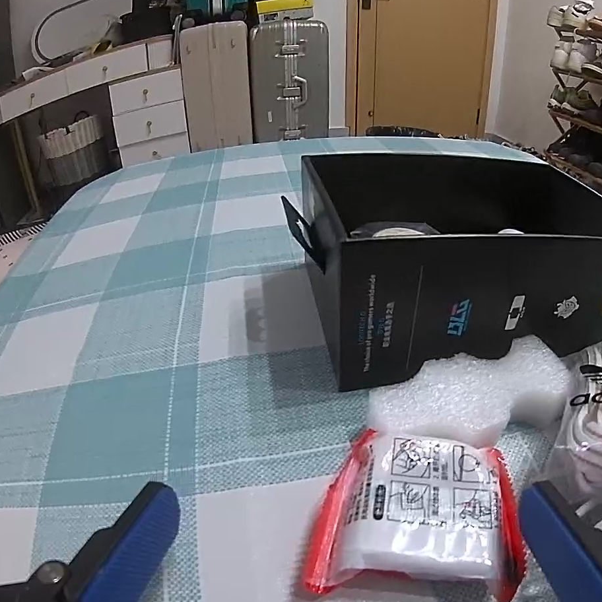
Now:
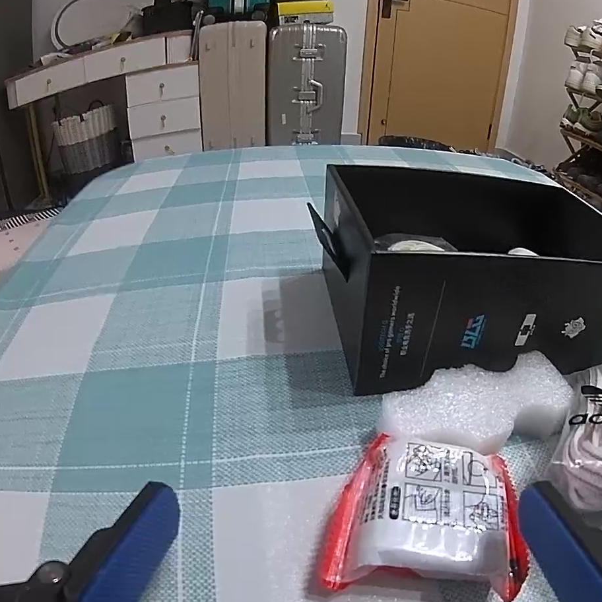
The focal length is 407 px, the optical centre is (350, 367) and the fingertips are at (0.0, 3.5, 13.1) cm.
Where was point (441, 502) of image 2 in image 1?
[429, 500]
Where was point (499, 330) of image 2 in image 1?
[486, 315]
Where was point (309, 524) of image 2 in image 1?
[294, 527]
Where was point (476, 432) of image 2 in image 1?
[469, 424]
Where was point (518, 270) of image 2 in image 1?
[502, 251]
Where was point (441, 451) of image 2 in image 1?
[430, 446]
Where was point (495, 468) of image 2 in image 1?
[489, 461]
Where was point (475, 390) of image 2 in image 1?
[467, 380]
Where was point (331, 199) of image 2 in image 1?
[306, 191]
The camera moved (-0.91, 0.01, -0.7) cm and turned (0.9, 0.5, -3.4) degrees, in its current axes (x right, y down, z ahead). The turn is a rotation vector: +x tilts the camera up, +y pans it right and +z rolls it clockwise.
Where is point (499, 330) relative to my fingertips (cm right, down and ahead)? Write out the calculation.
Match in image 1: (486, 315)
Lens distortion: too large to triangulate
Depth by eye ≈ 17.2 cm
Right of the camera ≈ 6.6 cm
Down from the camera ≈ -1.6 cm
Offset = (right, down, depth) - fingertips = (6.6, -1.6, 17.2) - (0.0, 3.5, 13.1) = (6.6, -5.1, 4.1) cm
Would the fingertips close on that exact spot? no
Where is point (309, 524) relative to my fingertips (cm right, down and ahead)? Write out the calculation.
Match in image 1: (294, 527)
Lens distortion: small
Corrected for the turn = (294, 527) rotated by (-0.9, -0.5, 3.4) degrees = (280, 531)
Shift in x = 280 - 309 = -29 px
Pixels from centre = 280 - 350 = -70 px
Depth = (focal length · move right - pixels from centre · move ahead) / shift = (407 · (-0.91) - (-70) · (-0.7)) / (-29) = (-370.37 - 49) / (-29) = -419.37 / (-29) = 14.5 cm
Right of the camera ≈ -1.5 cm
Down from the camera ≈ 5.9 cm
Offset = (right, down, depth) - fingertips = (-1.5, 5.9, 14.5) - (0.0, 3.5, 13.1) = (-1.5, 2.4, 1.4) cm
Would the fingertips close on that exact spot? no
